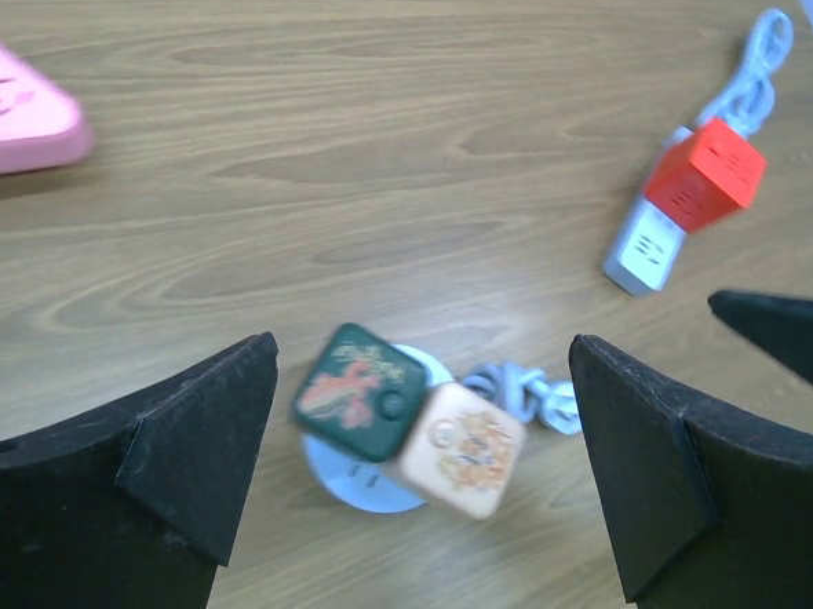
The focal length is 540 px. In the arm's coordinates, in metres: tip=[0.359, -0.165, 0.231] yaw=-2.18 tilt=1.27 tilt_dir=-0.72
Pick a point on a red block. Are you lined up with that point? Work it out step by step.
Red block: at (706, 181)
Where the gripper would land, going straight down: (346, 408)
Offset right in the picture: about 0.263 m
Offset up in the picture: about 0.180 m
Picture right, in the arm's axes = (cos(yaw), sin(yaw)) = (cos(-2.18), sin(-2.18)) = (-0.572, -0.820)
Picture up, in the arm's axes = (-sin(yaw), cos(yaw)) = (0.820, -0.572)
Move = offset right * picture right + offset up * picture up = 0.263 * (-0.572, -0.820) + 0.180 * (0.820, -0.572) = (-0.003, -0.319) m
Target = tip + move = (0.359, -0.165) + (-0.003, -0.319) = (0.356, -0.484) m
Length of the move = sqrt((-0.003)^2 + (-0.319)^2) = 0.319 m
Lined up (within 0.02 m)? 0.319 >= 0.02, so no
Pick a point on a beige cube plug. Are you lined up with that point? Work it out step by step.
Beige cube plug: at (458, 456)
Where the gripper would land, going straight down: (346, 408)
Offset right in the picture: about 0.058 m
Offset up in the picture: about -0.022 m
Picture right, in the arm's axes = (cos(yaw), sin(yaw)) = (cos(-2.18), sin(-2.18)) = (-0.572, -0.820)
Picture up, in the arm's axes = (-sin(yaw), cos(yaw)) = (0.820, -0.572)
Move = offset right * picture right + offset up * picture up = 0.058 * (-0.572, -0.820) + (-0.022) * (0.820, -0.572) = (-0.051, -0.035) m
Target = tip + move = (0.359, -0.165) + (-0.051, -0.035) = (0.308, -0.200) m
Length of the move = sqrt((-0.051)^2 + (-0.035)^2) = 0.062 m
Lined up (within 0.02 m)? 0.062 >= 0.02, so no
